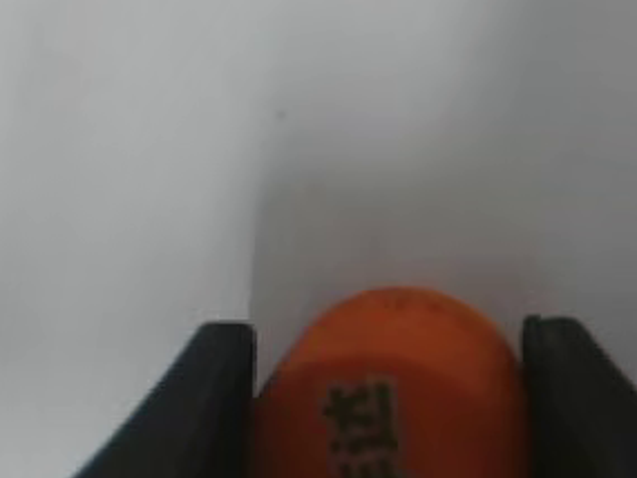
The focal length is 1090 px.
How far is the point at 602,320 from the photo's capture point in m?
0.125

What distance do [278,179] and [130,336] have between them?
2.6 cm

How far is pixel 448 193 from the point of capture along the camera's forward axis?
0.413ft

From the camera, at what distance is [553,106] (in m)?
0.122

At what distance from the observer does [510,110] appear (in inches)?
4.85

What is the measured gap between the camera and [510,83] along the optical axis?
12.3 centimetres

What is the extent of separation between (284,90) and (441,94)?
0.018m

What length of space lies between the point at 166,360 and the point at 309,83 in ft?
0.124

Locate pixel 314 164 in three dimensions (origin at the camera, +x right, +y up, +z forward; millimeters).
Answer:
(-1, 9, 128)

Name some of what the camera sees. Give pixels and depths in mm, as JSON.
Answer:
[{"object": "orange cap", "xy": [392, 443], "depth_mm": 101}]

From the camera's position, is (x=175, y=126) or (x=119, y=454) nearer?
(x=119, y=454)

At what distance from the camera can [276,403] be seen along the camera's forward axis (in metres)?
0.105

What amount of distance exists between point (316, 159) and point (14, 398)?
1.88 inches

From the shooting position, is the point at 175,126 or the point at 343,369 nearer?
the point at 343,369

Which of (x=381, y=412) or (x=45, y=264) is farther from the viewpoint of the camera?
(x=45, y=264)

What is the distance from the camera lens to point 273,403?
106 millimetres

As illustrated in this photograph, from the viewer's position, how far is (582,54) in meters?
0.121

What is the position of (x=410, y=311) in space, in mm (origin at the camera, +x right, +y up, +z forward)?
(9, -7, 107)
